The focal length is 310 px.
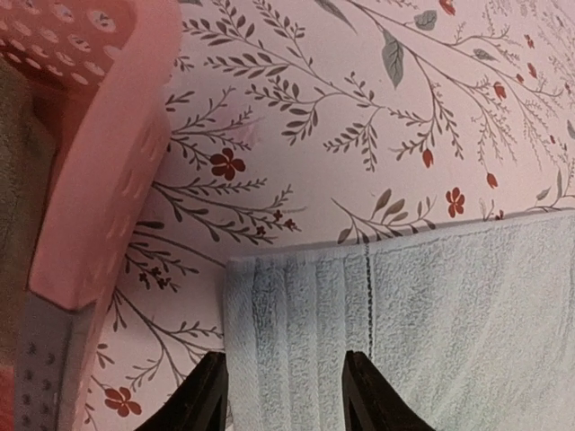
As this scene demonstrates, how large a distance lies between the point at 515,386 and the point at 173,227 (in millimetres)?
269

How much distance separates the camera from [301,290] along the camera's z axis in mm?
135

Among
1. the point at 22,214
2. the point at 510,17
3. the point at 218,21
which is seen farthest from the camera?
the point at 510,17

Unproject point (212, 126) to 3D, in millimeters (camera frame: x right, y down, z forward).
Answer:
(-32, -38, 132)

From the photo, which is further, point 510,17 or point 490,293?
point 510,17

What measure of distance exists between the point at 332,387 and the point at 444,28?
23.6 cm

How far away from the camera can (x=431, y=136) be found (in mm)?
157

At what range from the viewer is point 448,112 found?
0.16 m

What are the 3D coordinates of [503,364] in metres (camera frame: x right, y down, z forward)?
(0.159, 0.111, 0.164)

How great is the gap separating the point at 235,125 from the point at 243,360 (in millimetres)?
107

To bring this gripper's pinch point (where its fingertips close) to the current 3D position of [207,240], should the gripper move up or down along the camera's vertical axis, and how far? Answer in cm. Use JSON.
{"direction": "up", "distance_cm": 3.9}

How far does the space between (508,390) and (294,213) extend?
21.9cm

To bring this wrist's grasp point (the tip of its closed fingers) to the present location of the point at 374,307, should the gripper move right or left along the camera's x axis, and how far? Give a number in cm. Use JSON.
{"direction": "right", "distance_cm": 4.4}

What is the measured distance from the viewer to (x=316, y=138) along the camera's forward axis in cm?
14.2

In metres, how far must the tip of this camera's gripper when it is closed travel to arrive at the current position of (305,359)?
0.05

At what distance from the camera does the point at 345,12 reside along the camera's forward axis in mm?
151

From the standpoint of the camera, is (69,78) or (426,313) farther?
(426,313)

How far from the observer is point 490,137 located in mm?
169

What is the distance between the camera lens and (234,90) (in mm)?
135

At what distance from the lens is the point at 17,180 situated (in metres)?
0.09

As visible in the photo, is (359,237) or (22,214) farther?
(359,237)

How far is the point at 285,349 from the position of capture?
132mm

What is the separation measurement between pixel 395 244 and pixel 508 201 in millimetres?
102

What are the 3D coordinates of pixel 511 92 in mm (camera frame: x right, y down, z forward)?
(175, -91, 179)

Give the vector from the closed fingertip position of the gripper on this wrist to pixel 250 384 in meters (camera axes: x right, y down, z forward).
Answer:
(-0.016, 0.030, 0.034)

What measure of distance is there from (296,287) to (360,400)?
0.07 meters

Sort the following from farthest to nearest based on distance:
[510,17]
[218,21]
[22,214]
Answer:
[510,17] > [218,21] > [22,214]
